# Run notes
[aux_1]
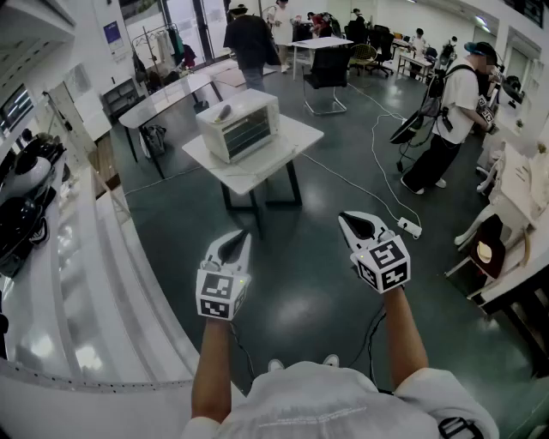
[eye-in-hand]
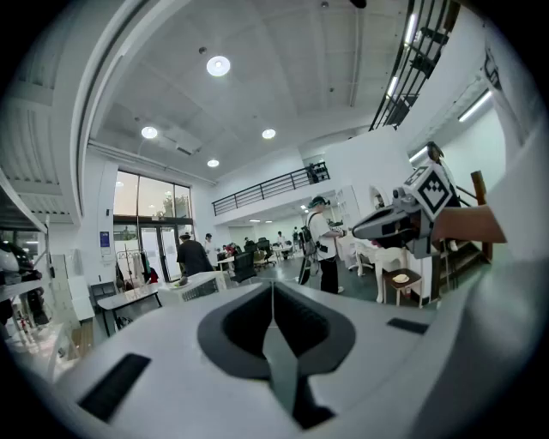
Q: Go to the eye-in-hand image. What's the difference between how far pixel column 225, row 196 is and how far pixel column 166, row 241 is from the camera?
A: 2.34 m
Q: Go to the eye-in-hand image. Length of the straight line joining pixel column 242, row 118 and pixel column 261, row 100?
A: 1.05 m
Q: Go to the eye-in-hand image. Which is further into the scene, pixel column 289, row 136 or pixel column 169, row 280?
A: pixel column 289, row 136
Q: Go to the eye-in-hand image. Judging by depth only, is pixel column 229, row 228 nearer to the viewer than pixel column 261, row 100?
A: no
